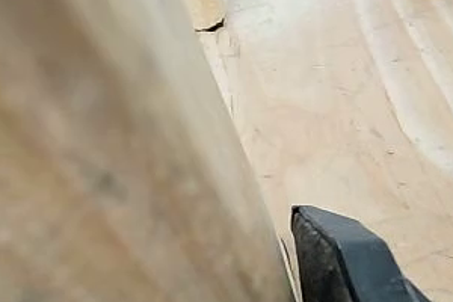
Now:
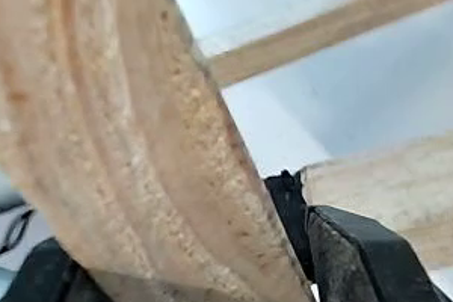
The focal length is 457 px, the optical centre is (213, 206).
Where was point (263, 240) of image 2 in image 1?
moved
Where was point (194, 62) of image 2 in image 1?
moved
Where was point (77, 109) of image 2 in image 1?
moved
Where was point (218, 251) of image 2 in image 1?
moved
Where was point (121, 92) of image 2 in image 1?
moved
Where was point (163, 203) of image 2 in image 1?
moved
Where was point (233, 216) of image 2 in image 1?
moved
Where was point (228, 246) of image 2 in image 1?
moved
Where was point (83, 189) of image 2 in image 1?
moved
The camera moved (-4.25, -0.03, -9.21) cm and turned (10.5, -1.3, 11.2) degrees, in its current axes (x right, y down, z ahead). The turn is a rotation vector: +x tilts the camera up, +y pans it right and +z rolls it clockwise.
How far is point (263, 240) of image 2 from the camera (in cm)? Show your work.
Match in image 1: it moved, so can't triangulate
Depth by eye: about 7.3 cm
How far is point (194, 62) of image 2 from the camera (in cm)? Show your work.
Match in image 1: it moved, so can't triangulate
Depth by eye: about 6.1 cm
